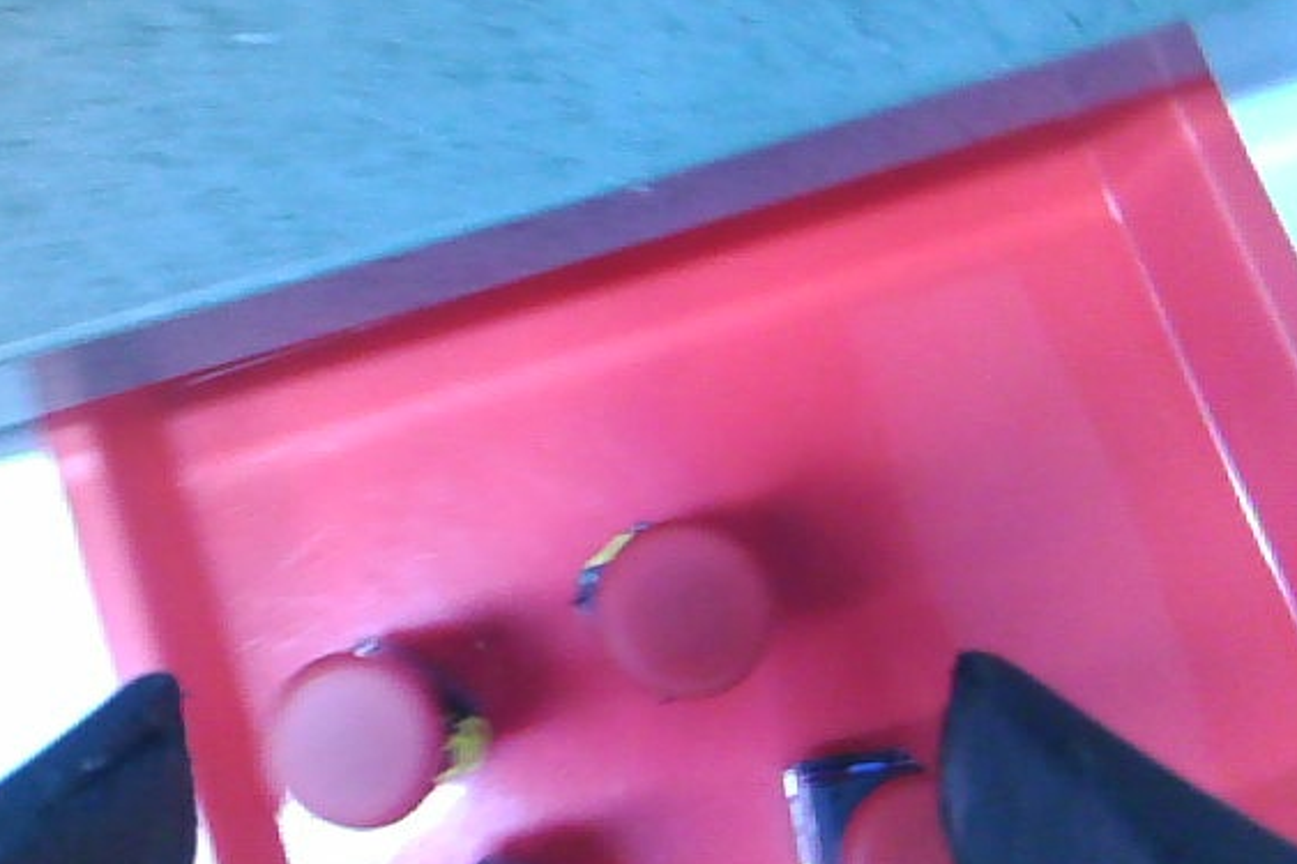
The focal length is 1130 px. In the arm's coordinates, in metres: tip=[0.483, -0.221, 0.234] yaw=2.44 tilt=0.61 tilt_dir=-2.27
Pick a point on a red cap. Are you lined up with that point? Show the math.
Red cap: at (360, 731)
Going straight down, the gripper lands at: (589, 737)
Offset right in the image: about -0.047 m
Offset up in the image: about 0.003 m
Image right, in the arm's axes = (cos(yaw), sin(yaw)) = (cos(2.44), sin(2.44)) = (-0.764, 0.645)
Image up, in the arm's axes = (-sin(yaw), cos(yaw)) = (-0.645, -0.764)
Move = offset right * image right + offset up * image up = -0.047 * (-0.764, 0.645) + 0.003 * (-0.645, -0.764) = (0.034, -0.033) m
Target = tip + move = (0.483, -0.221) + (0.034, -0.033) = (0.517, -0.254) m
Distance to move = sqrt(0.034^2 + (-0.033)^2) = 0.047 m
Lined up (within 0.02 m)? 0.047 >= 0.02, so no
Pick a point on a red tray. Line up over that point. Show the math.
Red tray: at (984, 388)
Going straight down, the gripper lands at: (589, 737)
Offset right in the image: about 0.116 m
Offset up in the image: about 0.095 m
Image right, in the arm's axes = (cos(yaw), sin(yaw)) = (cos(2.44), sin(2.44)) = (-0.764, 0.645)
Image up, in the arm's axes = (-sin(yaw), cos(yaw)) = (-0.645, -0.764)
Move = offset right * image right + offset up * image up = 0.116 * (-0.764, 0.645) + 0.095 * (-0.645, -0.764) = (-0.150, 0.002) m
Target = tip + move = (0.483, -0.221) + (-0.150, 0.002) = (0.333, -0.219) m
Distance to move = sqrt((-0.150)^2 + 0.002^2) = 0.150 m
Already lined up (within 0.02 m)? 0.150 >= 0.02, so no
